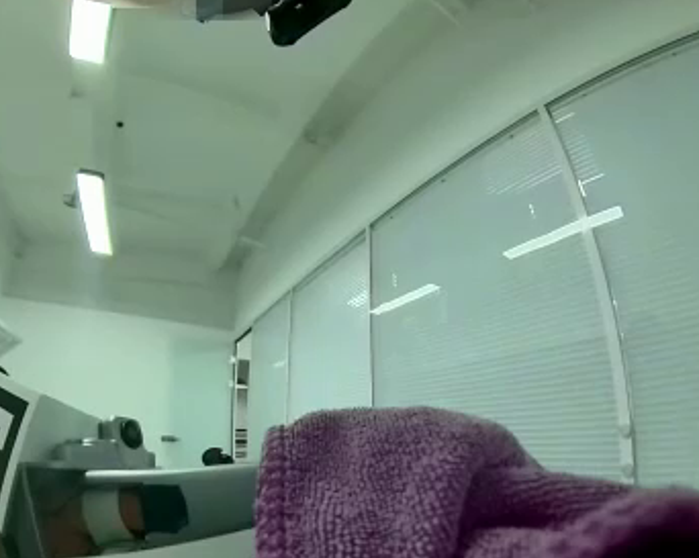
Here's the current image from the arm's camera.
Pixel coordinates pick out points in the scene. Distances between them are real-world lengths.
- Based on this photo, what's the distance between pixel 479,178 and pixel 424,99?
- About 0.82 m.
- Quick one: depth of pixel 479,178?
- About 1.28 m.
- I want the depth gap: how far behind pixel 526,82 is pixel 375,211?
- About 0.71 m.
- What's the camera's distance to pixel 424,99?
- About 1.78 m.
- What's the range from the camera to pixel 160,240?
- About 3.89 m.
